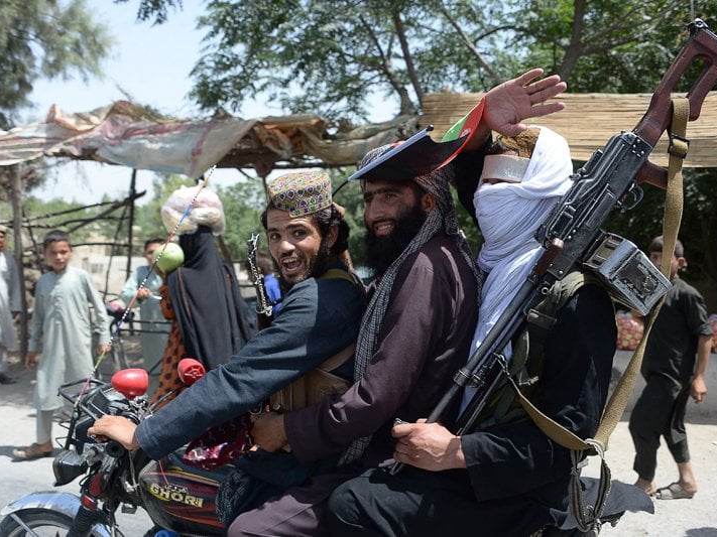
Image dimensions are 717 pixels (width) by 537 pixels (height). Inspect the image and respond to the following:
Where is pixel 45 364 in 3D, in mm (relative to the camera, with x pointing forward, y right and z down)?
(6128, -2607, 799)

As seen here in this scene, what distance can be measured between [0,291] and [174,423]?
8367mm

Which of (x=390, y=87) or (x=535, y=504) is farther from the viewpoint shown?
(x=390, y=87)

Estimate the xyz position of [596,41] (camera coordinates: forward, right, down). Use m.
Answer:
(8.87, 2.91, -2.77)

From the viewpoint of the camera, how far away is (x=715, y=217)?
1003 cm

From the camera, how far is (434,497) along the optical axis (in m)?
2.00

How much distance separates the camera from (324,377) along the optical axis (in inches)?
87.4

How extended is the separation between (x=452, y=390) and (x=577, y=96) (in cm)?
322

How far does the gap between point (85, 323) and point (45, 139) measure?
330cm

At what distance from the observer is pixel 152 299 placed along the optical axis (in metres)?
6.85

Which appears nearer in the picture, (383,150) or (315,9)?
(383,150)

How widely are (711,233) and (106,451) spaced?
10.1 m

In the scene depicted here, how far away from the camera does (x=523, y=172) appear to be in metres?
2.06

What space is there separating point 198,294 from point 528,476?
2.70 metres

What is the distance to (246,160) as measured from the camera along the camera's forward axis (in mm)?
8661

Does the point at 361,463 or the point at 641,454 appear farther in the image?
the point at 641,454

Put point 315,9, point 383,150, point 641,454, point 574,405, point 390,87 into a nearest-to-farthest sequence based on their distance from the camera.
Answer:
point 574,405, point 383,150, point 641,454, point 315,9, point 390,87

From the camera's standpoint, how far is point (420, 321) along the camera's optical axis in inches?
77.9

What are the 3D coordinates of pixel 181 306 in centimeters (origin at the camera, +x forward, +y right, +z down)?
(419, -102, 22)

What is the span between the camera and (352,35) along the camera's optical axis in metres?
9.59

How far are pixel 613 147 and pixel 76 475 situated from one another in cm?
203

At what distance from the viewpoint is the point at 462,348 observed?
81.2 inches

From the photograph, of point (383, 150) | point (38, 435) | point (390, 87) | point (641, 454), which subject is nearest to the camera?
point (383, 150)
